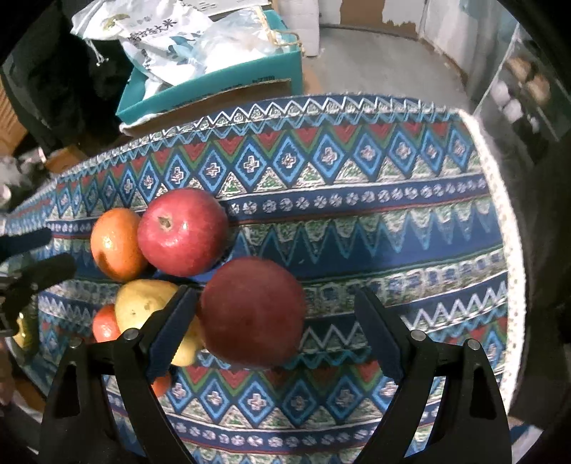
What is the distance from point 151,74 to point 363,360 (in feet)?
1.836

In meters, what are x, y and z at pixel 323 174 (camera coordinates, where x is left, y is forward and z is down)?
(-0.041, 0.183, -0.048)

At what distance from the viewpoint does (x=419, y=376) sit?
4.8 centimetres

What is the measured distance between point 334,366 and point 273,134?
20.4cm

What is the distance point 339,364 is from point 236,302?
101 mm

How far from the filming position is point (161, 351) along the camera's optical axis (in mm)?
69

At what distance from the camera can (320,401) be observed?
132 millimetres

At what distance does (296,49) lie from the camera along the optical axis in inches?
10.42

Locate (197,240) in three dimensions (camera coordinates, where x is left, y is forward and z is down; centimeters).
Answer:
(4.9, 13.3, 0.6)

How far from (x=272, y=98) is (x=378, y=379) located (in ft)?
1.401

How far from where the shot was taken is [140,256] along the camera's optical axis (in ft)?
0.497

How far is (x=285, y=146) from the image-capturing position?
0.188 m

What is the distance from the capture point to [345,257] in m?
0.166

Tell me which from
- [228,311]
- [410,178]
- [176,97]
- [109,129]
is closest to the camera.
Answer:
[228,311]

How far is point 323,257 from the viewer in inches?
6.65

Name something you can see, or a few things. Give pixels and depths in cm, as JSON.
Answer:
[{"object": "table", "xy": [357, 221], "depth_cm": 17.1}, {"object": "dark red apple", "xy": [252, 311], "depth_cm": 10.6}, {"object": "yellow pear-like fruit", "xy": [143, 303], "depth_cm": 11.9}, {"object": "large orange", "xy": [114, 243], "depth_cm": 13.5}]

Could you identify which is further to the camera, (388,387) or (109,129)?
(109,129)

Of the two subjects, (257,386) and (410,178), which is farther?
(410,178)
